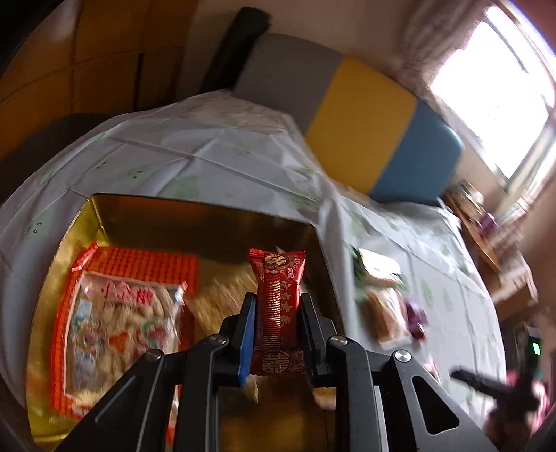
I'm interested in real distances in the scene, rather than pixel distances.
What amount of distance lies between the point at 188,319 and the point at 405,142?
0.988m

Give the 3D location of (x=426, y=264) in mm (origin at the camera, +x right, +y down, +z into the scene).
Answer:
(349, 49, 408)

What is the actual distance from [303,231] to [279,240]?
0.104ft

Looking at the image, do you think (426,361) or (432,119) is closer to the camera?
(426,361)

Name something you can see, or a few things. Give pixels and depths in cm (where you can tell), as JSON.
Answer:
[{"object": "tabletop", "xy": [434, 250]}, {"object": "gold-lined box", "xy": [209, 222], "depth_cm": 23.1}]

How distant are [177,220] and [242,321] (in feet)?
0.574

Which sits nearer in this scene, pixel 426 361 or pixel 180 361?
pixel 180 361

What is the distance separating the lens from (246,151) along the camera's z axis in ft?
1.331

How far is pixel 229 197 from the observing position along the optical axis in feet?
0.999

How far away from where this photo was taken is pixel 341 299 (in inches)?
9.69

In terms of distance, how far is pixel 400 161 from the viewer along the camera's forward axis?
785mm

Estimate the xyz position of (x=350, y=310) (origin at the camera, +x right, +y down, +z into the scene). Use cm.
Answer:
(9.1, 8.2, 24.2)

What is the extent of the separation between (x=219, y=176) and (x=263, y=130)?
0.227 m

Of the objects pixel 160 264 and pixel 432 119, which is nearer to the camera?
pixel 160 264

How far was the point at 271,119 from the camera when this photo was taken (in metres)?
0.610

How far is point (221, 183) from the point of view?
319 millimetres

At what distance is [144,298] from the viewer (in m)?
0.171

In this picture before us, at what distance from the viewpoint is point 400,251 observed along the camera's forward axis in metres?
0.385
